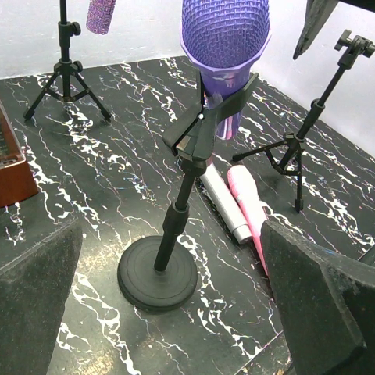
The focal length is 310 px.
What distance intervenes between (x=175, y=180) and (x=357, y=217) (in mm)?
360

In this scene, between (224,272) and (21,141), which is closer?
(224,272)

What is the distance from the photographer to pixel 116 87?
72.0cm

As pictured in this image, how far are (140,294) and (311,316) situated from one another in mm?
318

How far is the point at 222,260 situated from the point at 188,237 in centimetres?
6.2

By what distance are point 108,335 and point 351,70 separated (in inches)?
31.30

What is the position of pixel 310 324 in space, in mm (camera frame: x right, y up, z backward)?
(39, -44, -98)

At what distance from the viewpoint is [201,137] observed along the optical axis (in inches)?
8.52

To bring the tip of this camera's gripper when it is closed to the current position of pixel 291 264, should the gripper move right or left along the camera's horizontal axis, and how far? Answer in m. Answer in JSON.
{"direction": "right", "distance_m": 0.046}

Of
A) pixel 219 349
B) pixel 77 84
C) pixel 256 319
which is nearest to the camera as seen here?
pixel 219 349

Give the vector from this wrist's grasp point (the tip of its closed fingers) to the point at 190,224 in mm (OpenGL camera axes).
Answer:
(12, -40, -345)

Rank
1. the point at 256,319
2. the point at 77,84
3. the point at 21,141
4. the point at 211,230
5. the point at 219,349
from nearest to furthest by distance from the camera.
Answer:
the point at 219,349 < the point at 256,319 < the point at 211,230 < the point at 21,141 < the point at 77,84

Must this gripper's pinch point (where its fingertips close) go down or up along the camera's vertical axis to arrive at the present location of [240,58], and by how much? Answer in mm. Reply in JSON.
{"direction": "up", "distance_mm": 86}

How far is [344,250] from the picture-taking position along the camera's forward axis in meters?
0.535

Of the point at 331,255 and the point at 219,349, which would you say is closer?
the point at 331,255

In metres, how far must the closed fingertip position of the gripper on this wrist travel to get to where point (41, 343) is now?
0.072

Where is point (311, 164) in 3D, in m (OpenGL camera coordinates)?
(0.273, 0.051, -0.685)

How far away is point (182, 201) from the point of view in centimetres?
30.5

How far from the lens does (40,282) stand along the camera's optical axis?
0.335ft

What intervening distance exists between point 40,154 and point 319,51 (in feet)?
2.403

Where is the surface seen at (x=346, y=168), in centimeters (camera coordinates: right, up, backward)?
(36.1, 4.3, -70.7)

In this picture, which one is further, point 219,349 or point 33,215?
point 33,215

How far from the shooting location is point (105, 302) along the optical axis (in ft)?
1.240

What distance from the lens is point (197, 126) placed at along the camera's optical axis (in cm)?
22.0

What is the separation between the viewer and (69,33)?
0.528 m

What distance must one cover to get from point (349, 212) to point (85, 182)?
49.9 centimetres

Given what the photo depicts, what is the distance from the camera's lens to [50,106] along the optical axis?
24.20 inches
